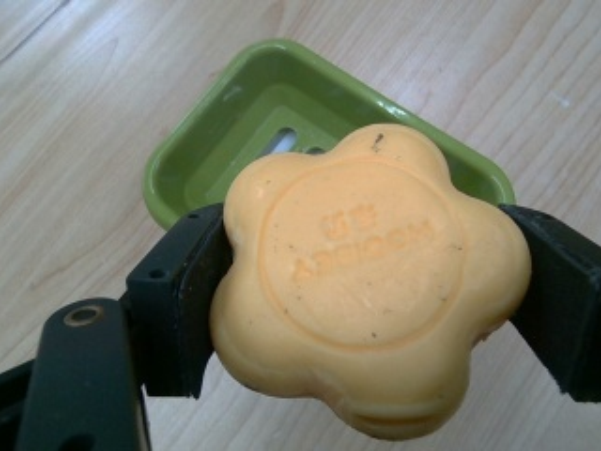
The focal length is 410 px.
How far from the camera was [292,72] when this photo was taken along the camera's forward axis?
0.162m

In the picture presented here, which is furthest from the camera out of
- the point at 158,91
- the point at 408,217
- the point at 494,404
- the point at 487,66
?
the point at 158,91

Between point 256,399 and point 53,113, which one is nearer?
point 256,399

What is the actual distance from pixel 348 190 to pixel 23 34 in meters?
0.248

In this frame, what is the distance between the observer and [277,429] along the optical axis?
0.548ft

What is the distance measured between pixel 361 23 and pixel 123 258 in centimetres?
16.2

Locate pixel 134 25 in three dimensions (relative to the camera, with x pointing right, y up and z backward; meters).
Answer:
(-0.088, 0.107, -0.219)

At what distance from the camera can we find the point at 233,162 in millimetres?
170

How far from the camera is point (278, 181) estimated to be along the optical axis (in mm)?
66

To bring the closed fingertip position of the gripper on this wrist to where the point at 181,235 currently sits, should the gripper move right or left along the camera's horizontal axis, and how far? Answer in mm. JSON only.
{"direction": "left", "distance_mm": 38}

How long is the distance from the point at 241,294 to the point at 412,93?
15.9cm

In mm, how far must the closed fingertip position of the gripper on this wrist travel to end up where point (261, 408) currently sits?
96

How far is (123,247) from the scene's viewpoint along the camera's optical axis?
0.194 metres

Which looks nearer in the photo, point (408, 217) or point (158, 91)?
point (408, 217)

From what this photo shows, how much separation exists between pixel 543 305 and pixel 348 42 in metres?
0.166

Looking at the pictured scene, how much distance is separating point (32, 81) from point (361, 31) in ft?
0.570

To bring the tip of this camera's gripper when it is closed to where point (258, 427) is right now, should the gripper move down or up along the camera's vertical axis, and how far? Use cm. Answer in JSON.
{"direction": "down", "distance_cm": 7.7}

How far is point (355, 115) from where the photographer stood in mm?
158

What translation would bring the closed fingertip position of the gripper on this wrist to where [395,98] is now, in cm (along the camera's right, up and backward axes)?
(2.9, 6.6, -7.7)

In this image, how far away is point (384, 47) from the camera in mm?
196

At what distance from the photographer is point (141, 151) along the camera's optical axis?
7.99 inches

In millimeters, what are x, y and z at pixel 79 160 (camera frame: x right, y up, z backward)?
(-109, 32, -206)

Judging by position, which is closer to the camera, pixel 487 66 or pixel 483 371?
pixel 483 371

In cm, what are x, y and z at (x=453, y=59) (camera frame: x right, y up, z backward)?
(7.3, 8.0, -19.1)

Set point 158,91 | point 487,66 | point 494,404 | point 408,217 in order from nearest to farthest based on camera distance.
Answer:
point 408,217
point 494,404
point 487,66
point 158,91

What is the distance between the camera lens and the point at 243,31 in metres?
0.208

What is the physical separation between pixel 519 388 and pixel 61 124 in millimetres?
246
